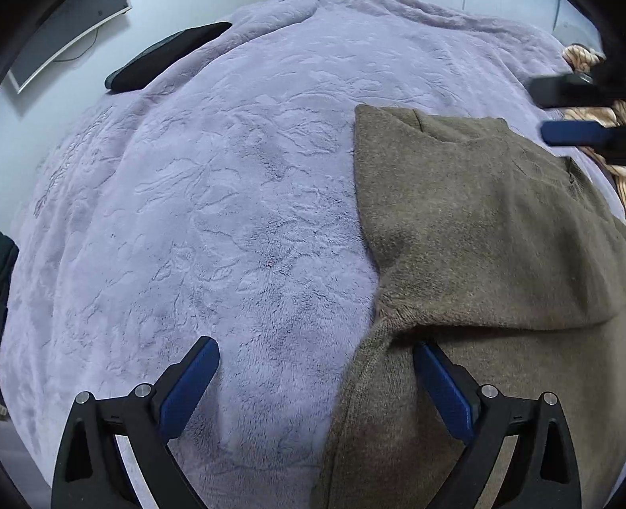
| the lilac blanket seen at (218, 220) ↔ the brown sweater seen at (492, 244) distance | 170mm |
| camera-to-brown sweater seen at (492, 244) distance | 117mm |
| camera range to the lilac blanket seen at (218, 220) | 150mm |
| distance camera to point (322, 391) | 106mm |
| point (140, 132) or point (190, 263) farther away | Point (140, 132) |
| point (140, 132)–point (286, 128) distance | 191mm |
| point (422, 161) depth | 148mm |
